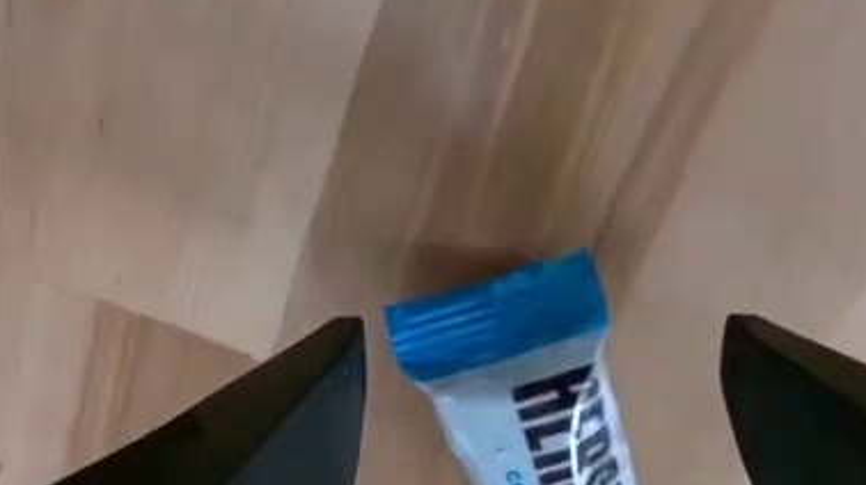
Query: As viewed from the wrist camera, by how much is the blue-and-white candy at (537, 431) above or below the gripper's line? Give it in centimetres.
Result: A correction of 1.6 centimeters down.
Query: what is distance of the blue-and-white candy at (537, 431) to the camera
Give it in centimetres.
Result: 11.7 centimeters or so.
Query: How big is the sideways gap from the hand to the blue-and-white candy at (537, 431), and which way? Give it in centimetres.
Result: 0.2 centimeters to the left, roughly.
